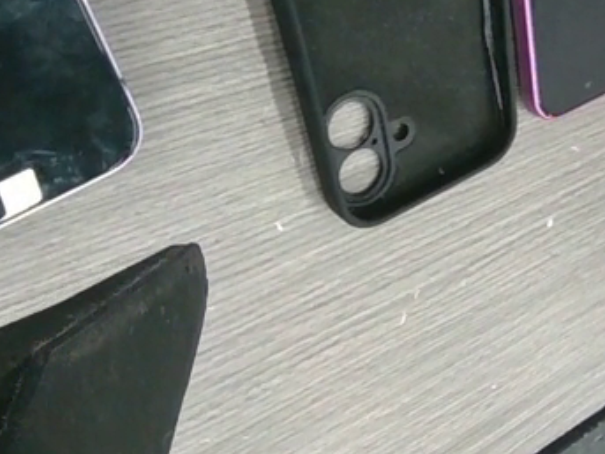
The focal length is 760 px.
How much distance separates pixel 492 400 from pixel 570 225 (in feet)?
0.283

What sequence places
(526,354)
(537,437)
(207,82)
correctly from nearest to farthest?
(207,82), (526,354), (537,437)

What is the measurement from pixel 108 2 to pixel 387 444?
0.667ft

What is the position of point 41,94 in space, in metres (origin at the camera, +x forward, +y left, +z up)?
(0.192, 0.061, 0.032)

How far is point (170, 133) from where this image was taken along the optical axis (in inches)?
8.70

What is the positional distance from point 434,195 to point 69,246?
0.378ft

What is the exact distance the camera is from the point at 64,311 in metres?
0.117

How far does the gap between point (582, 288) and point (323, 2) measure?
0.197 m

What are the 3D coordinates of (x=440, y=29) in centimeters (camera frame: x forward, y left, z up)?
(24.1, -4.5, 6.4)

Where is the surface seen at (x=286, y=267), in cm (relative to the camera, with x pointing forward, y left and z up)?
(25.8, 0.4, -1.3)

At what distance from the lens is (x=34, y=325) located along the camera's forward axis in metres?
0.111

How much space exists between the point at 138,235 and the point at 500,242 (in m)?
0.146

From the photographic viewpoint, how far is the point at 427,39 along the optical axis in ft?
0.791

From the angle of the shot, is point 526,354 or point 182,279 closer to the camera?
point 182,279

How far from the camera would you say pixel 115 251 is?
228 mm

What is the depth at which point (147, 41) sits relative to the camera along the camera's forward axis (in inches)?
8.19

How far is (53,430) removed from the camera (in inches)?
3.95

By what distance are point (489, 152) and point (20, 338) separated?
0.196 m

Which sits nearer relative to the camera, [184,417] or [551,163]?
[184,417]

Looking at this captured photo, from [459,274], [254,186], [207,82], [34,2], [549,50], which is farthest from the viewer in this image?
[459,274]

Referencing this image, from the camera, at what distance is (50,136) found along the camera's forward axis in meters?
0.197

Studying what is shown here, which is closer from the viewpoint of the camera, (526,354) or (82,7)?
(82,7)

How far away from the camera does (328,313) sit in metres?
0.274
